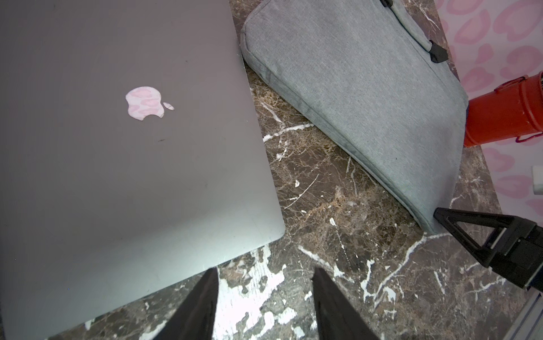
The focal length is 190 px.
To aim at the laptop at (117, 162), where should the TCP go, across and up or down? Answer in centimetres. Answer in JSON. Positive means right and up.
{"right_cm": -12.4, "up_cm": 2.1}

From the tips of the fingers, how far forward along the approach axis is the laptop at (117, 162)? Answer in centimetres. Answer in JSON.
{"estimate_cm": 8.3}

